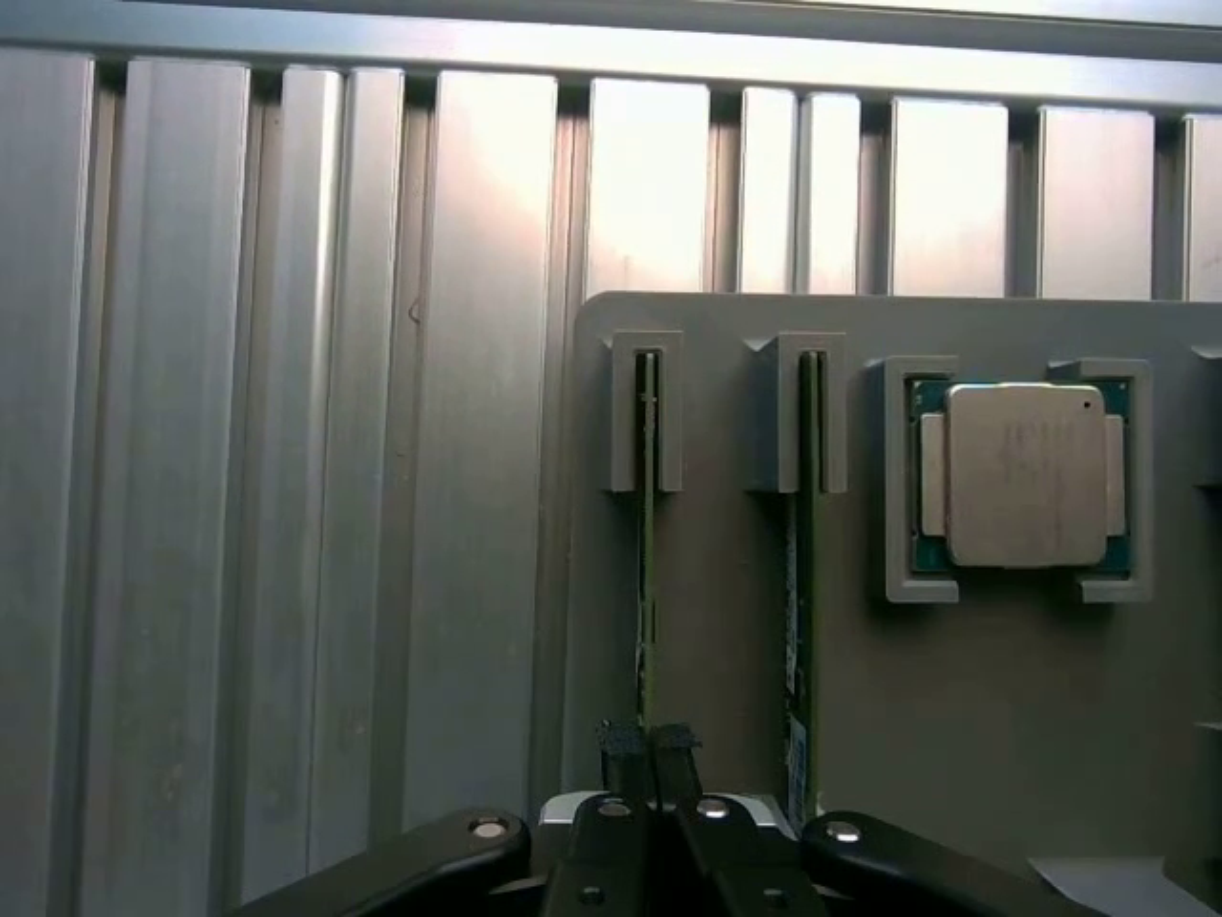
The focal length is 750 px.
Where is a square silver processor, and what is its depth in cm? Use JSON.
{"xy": [1024, 444], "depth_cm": 17.4}
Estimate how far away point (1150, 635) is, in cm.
18.8
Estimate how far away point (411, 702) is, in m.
0.188
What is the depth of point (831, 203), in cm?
19.6
